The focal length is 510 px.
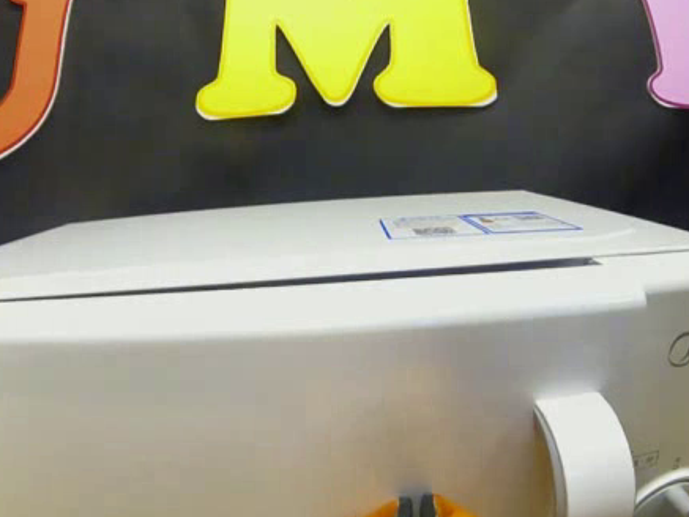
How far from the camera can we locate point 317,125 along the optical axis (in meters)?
0.554

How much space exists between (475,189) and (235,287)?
0.491 metres

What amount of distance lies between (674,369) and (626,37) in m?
0.634

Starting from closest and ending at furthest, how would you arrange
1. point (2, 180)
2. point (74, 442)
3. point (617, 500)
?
1. point (617, 500)
2. point (74, 442)
3. point (2, 180)

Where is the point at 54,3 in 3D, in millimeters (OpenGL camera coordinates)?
(-385, 365, -482)

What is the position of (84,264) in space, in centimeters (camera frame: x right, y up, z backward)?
(-9.7, -0.1, -16.9)

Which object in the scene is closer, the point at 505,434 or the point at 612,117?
the point at 505,434

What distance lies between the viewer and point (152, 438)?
0.132m

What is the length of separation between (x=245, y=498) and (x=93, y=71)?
56.5cm

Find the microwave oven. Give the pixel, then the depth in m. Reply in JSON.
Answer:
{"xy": [308, 407], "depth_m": 0.130}

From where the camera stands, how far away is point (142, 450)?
133 mm

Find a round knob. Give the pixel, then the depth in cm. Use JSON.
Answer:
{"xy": [669, 509], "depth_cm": 13.2}

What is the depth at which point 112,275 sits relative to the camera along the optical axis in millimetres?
152

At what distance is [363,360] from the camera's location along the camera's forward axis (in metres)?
0.127

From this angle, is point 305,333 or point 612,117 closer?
point 305,333

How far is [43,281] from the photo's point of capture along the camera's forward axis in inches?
6.07

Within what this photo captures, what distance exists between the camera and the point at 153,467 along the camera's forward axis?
13.4cm

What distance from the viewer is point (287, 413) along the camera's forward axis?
0.130m

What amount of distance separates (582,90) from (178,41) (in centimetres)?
50.4
